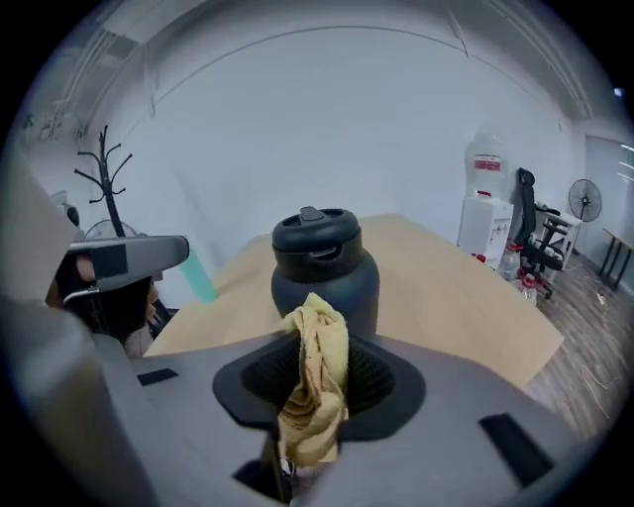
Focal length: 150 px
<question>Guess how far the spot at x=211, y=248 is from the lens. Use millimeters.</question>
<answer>1141 mm</answer>
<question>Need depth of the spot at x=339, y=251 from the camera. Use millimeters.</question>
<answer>133 mm</answer>
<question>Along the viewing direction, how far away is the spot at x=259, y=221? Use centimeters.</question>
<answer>103.8 cm</answer>
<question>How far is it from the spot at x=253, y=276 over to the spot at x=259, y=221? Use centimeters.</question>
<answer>62.8 cm</answer>
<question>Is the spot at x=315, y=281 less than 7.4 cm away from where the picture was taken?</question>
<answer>nope</answer>
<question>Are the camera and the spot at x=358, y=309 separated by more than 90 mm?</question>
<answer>yep</answer>
